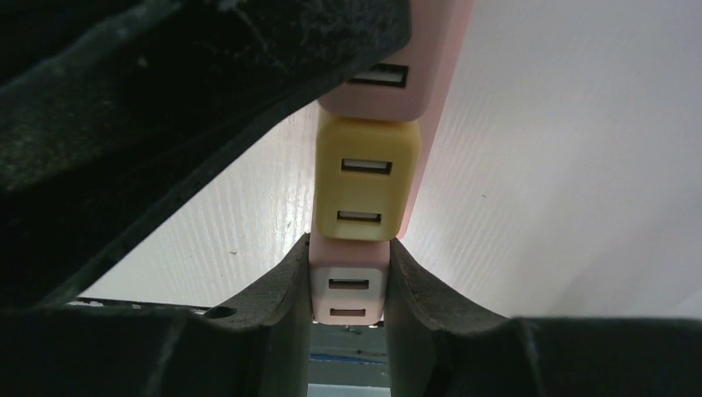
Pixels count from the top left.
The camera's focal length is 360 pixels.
Please determine whether the point at <515, 158> is closer to the camera than the point at <401, 47>. Yes or no?
=> no
Figure out whether the point at <377, 155> or the point at <103, 351> is nearer the camera. Tell me briefly.
=> Looks like the point at <103, 351>.
For this photo, is the point at <599, 207> or the point at <249, 299> closer to the camera? Tell me briefly.
=> The point at <249, 299>, by the look of it.
Say the depth of the point at <659, 155>. (Unit: cm) Answer in a sentence.
=> Its depth is about 17.4 centimeters.
I need the actual distance from the point at <249, 299> to the point at <401, 47>, not the on-screen one. (Unit: cm) Tell me briefly.
=> Approximately 6.3 centimeters.
Report the point-to-point distance between the point at <377, 155> and the point at <515, 158>. (Unit: cm) Tell me briefly.
=> Estimated: 11.8 centimeters.
